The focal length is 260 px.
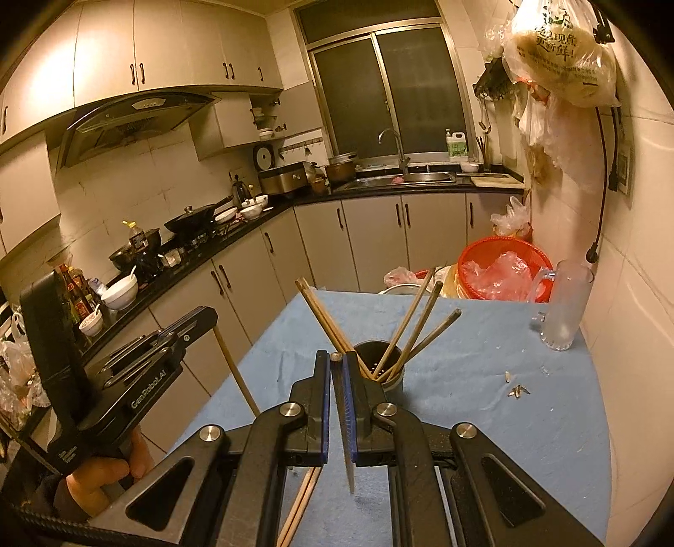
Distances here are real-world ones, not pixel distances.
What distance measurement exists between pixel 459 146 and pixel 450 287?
4.354 feet

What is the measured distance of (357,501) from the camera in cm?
24.3

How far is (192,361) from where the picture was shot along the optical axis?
102.6 cm

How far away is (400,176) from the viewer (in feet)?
5.442

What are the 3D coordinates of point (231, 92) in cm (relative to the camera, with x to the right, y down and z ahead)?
(-69.1, -135.6, 127.6)

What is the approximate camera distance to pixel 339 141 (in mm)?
1877

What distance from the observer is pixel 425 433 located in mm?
67

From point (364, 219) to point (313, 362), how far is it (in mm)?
1214

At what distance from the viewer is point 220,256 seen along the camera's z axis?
1.161 m

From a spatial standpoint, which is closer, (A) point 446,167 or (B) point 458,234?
(B) point 458,234

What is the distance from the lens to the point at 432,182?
1.277 meters

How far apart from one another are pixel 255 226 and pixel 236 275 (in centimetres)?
30.7

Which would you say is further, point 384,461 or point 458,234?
point 458,234

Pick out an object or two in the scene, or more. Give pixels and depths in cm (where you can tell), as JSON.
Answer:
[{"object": "black holder", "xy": [373, 350], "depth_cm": 35.3}, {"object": "clear glass mug", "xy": [563, 309]}]

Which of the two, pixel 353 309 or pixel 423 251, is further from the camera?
pixel 423 251

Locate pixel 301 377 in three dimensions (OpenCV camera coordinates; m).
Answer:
(-0.056, 0.157, 0.446)

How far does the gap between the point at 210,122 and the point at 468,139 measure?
178.4 cm

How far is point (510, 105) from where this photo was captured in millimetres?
832
